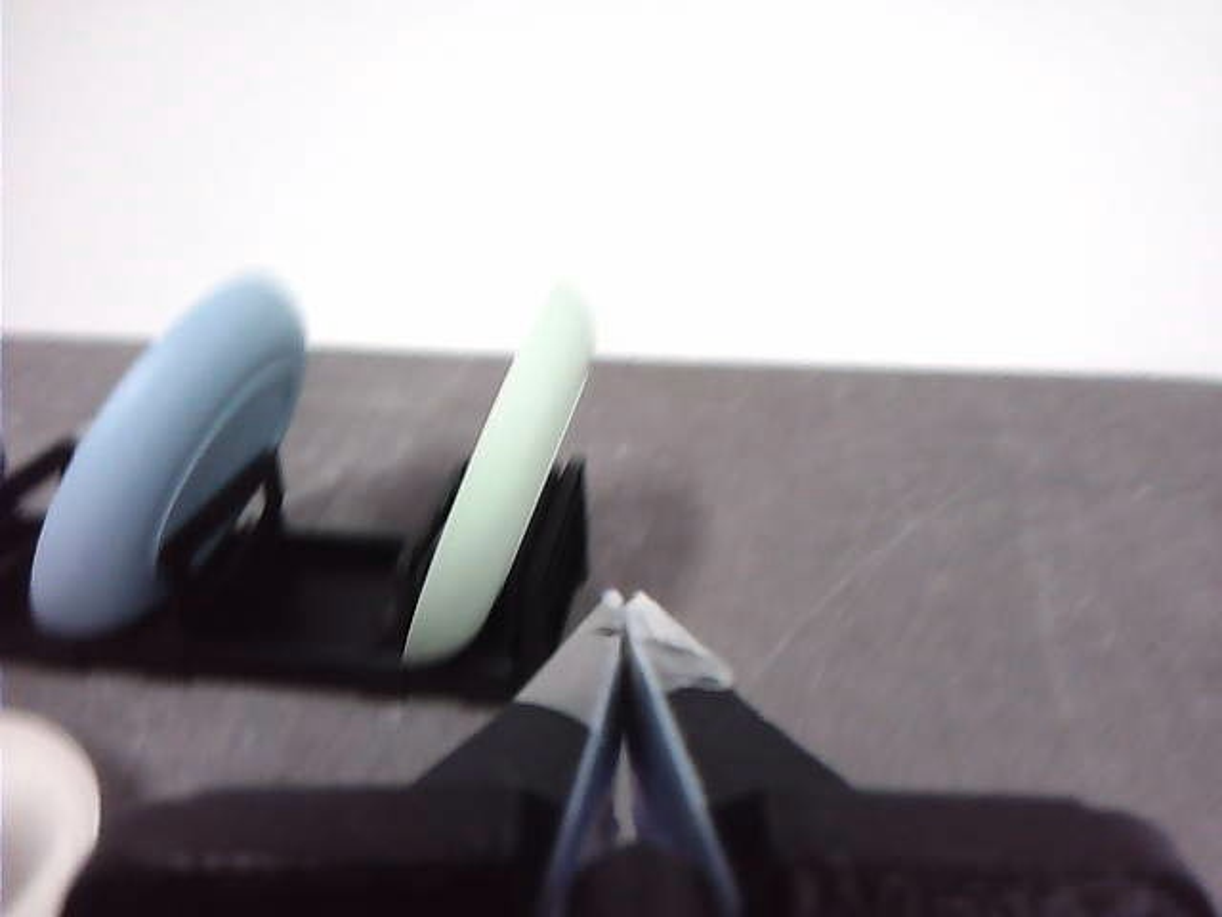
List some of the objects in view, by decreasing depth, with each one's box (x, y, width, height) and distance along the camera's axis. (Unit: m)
1. blue plate: [31, 279, 275, 359], 0.369 m
2. light green plate: [403, 288, 191, 377], 0.324 m

